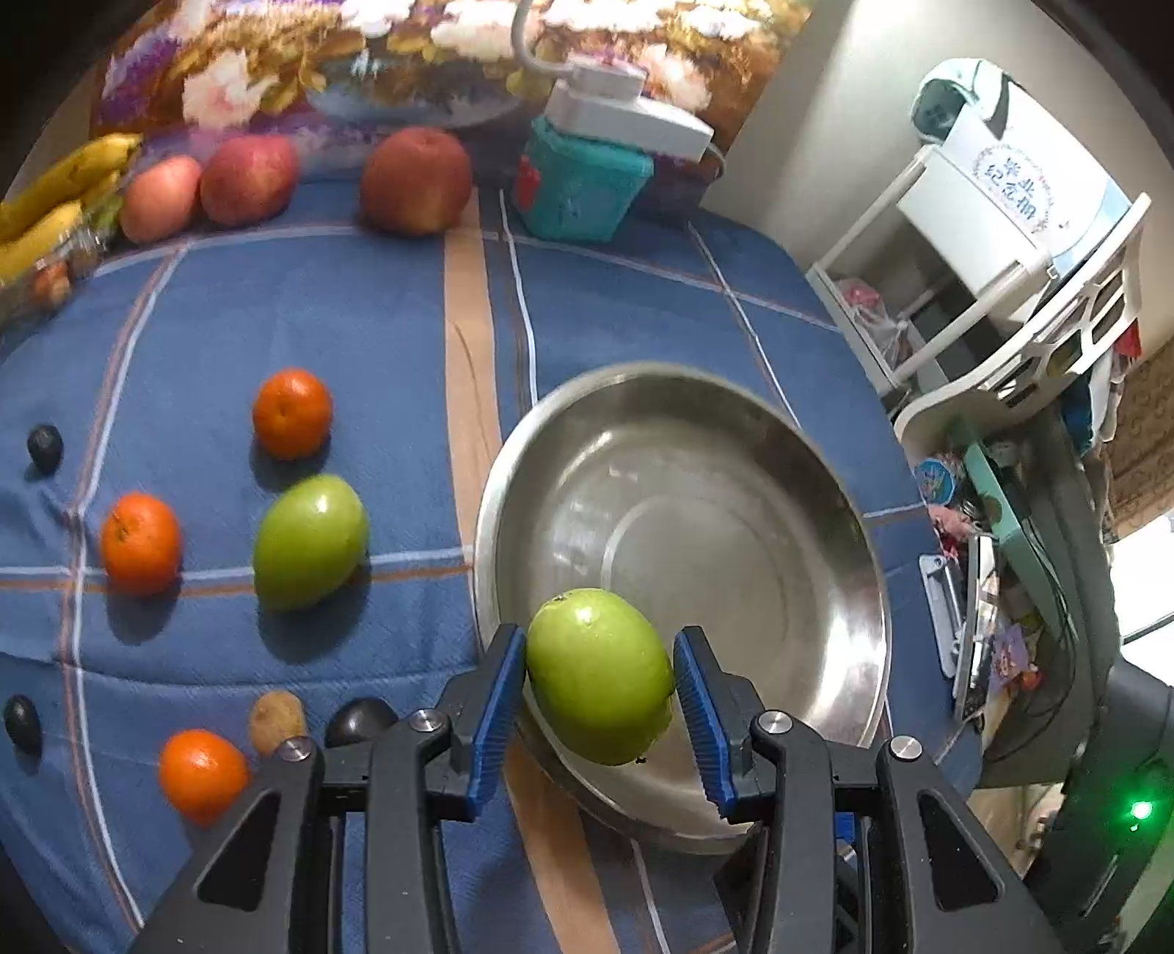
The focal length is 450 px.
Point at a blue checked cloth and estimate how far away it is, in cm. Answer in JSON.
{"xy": [430, 332], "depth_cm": 20.7}
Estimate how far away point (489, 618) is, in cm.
14.1
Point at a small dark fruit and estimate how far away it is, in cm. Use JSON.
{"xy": [368, 717], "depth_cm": 12.5}
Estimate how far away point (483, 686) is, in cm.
8.7
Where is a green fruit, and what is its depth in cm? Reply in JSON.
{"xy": [596, 660], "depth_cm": 10.3}
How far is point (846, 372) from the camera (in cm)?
39.4
